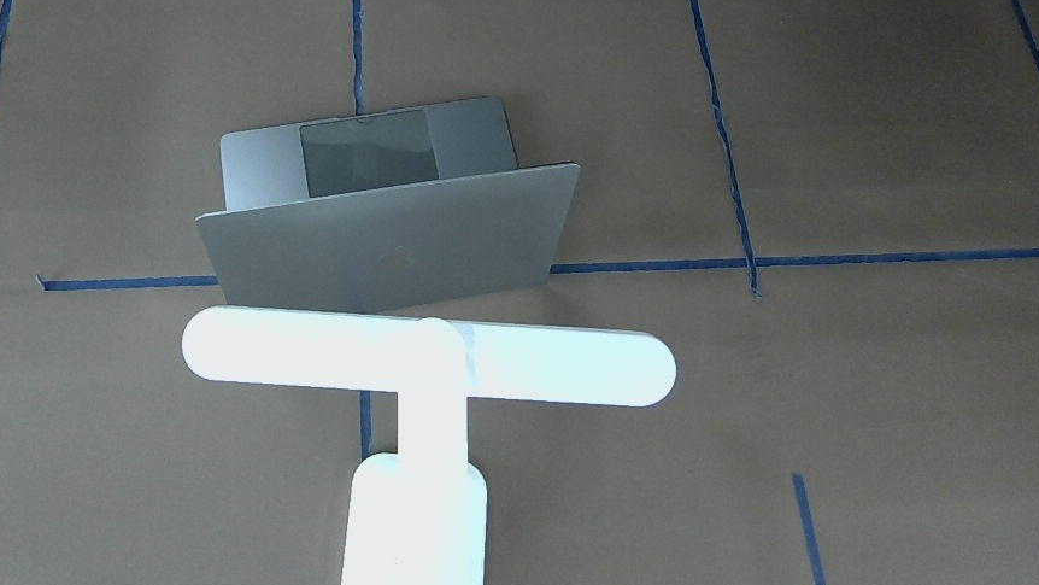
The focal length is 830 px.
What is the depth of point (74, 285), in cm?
81.8
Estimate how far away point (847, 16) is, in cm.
99.6
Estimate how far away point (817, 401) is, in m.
0.81
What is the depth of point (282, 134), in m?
0.89
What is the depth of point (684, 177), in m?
0.89
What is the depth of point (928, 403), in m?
0.81
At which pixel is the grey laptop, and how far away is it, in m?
(416, 208), 0.665 m
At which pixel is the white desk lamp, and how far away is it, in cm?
(416, 521), 42.2 cm
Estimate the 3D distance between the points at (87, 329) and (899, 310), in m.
0.81
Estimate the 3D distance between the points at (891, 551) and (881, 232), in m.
0.31
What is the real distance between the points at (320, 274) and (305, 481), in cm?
19.5
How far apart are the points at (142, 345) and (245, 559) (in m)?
0.22
